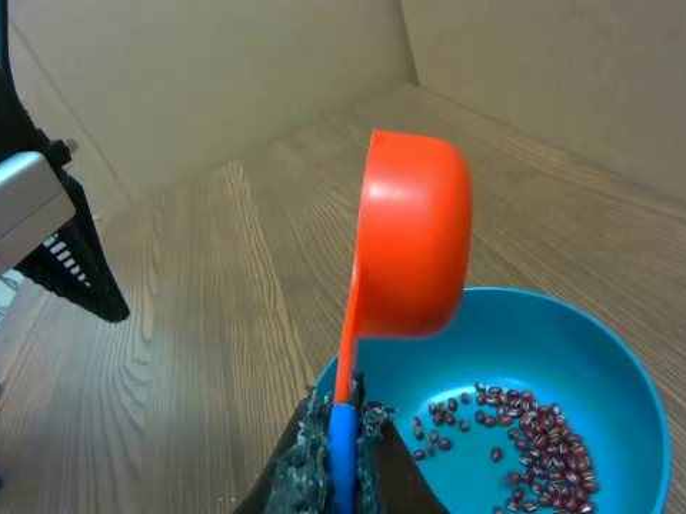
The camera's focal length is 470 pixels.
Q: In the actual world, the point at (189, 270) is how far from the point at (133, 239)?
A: 0.218 m.
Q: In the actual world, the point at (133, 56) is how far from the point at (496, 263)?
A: 0.704 m.
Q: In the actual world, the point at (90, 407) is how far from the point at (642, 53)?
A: 0.625 m.
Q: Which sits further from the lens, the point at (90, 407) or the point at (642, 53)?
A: The point at (90, 407).
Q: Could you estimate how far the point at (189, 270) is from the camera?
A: 0.638 m.
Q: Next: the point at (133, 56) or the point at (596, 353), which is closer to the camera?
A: The point at (596, 353).
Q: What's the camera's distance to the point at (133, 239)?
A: 0.793 m.
